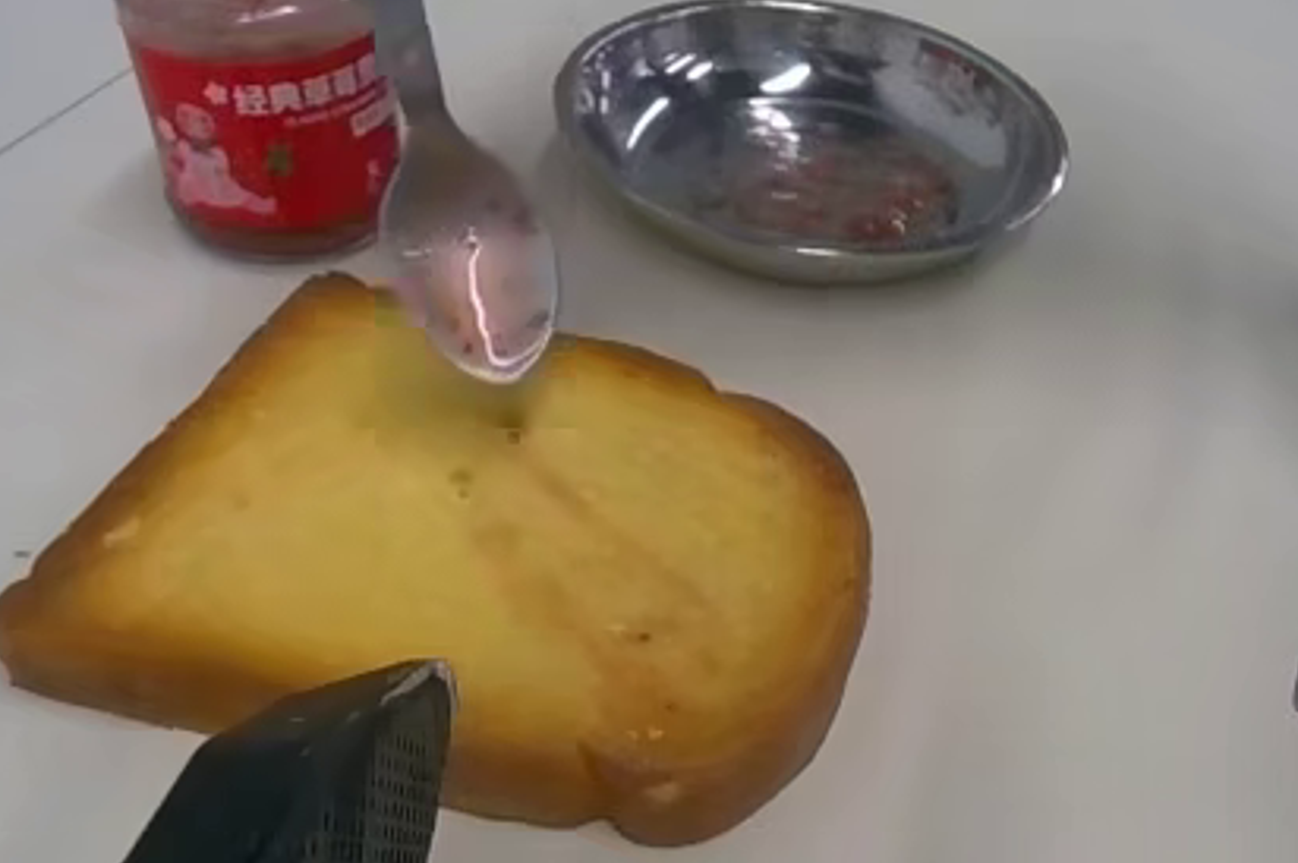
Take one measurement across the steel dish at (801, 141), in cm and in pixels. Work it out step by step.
Actual size ≈ 13.5 cm
Opposite edges: (565, 141), (1063, 141)
Size in the image = 1063 - 565 = 498 px
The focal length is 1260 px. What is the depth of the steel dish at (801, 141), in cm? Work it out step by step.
Distance from the camera = focal length × actual size / size in the image = 1260 × 13.5 / 498 = 34.2 cm
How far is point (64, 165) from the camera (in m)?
0.329
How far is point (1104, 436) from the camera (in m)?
0.298
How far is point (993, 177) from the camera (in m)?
0.349
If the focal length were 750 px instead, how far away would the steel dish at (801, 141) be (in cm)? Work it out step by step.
Distance from the camera = focal length × actual size / size in the image = 750 × 13.5 / 498 = 20.3 cm
